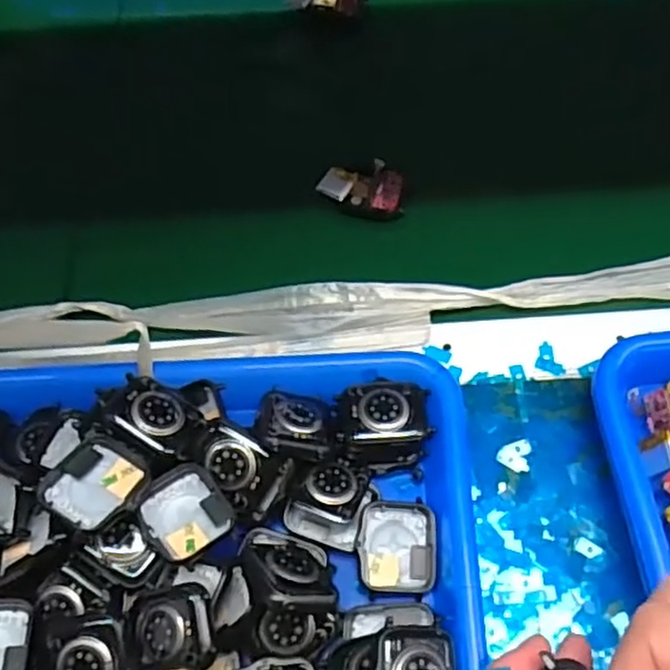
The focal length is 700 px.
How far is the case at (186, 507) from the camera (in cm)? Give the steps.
Edges: (148, 539), (218, 488)
Physical size ≈ 4.0 cm
Size in the image = √((218 − 148)² + (539 − 488)²) = 87 px
Depth = focal length × physical size / size in the image = 700 × 4.0 / 87 = 32.2 cm
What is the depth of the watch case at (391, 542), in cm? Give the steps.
Edges: (395, 502), (395, 593)
Physical size ≈ 4.3 cm
Size in the image = 593 − 502 = 91 px
Depth = focal length × physical size / size in the image = 700 × 4.3 / 91 = 33.1 cm
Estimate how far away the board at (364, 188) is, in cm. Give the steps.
Edges: (314, 189), (403, 189)
Physical size ≈ 5.8 cm
Size in the image = 403 − 314 = 89 px
Depth = focal length × physical size / size in the image = 700 × 5.8 / 89 = 45.6 cm
